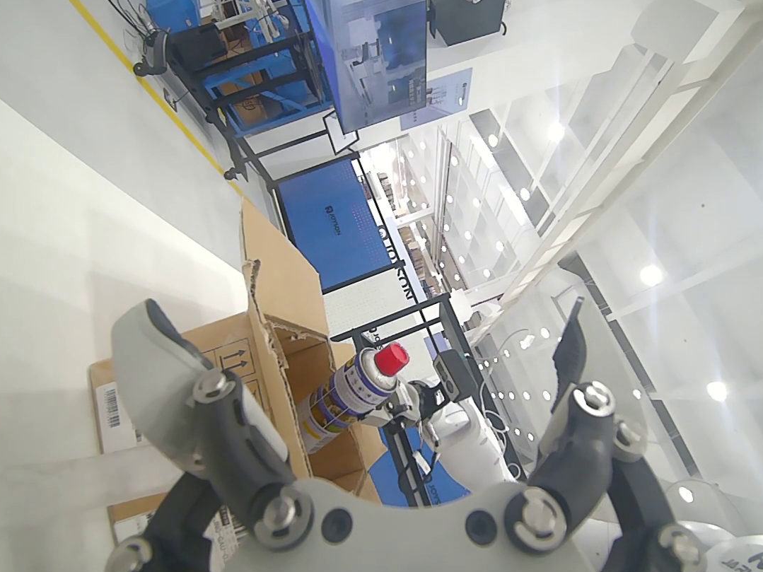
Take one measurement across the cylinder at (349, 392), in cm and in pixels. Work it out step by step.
Actual span ≈ 5.9 cm
Endpoints: (334, 372), (365, 413)
Apparent span = √((365 − 334)² + (413 − 372)²) = 51 px
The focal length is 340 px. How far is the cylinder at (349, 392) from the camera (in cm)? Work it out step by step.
Distance = focal length × actual span / apparent span = 340 × 5.9 / 51 = 39.3 cm
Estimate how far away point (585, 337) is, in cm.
9.6
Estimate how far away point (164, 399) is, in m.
0.079
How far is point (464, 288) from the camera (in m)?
6.409
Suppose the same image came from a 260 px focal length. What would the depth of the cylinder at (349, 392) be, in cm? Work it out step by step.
Distance = focal length × actual span / apparent span = 260 × 5.9 / 51 = 30.1 cm
